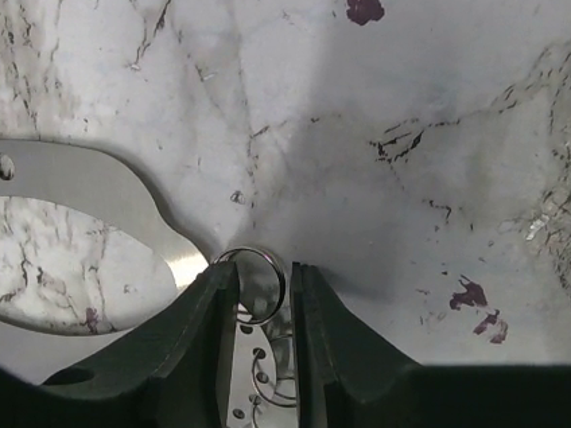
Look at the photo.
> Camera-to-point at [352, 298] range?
Approximately 152 millimeters
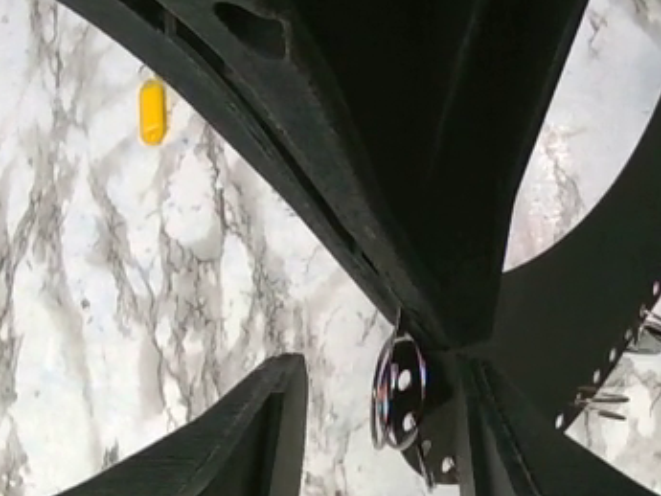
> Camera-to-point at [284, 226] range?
Approximately 494 millimeters
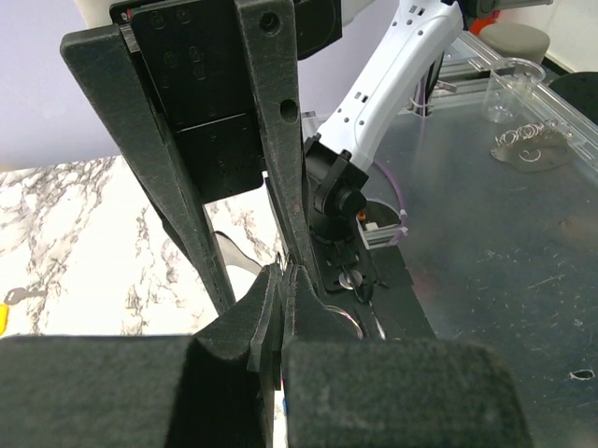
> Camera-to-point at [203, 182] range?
Approximately 171 millimeters
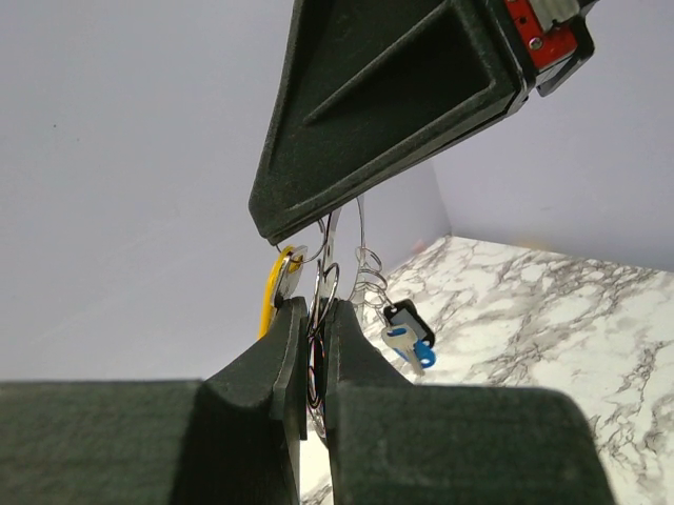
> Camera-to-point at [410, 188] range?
Approximately 905 millimeters
